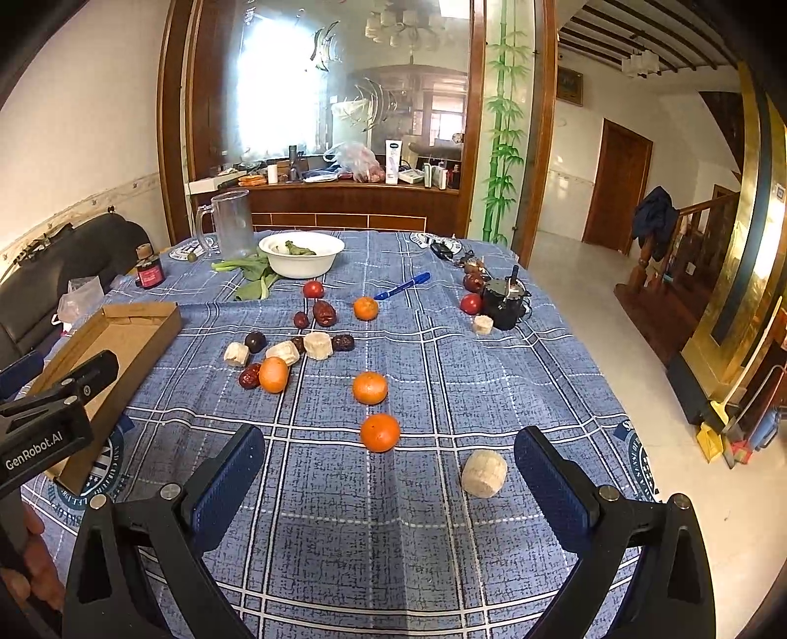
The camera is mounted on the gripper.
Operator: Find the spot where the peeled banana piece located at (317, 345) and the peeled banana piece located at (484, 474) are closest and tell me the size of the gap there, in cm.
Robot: 19.4 cm.
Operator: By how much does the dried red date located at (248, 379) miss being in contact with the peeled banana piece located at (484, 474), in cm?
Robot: 21.4 cm.
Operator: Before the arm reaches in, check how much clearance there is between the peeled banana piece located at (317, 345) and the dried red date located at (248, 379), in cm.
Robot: 5.6 cm.
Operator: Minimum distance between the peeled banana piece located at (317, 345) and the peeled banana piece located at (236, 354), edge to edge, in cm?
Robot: 6.5 cm.
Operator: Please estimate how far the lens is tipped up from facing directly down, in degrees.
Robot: 57°.
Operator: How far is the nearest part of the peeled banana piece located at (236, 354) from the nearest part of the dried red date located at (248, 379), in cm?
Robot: 1.6 cm.
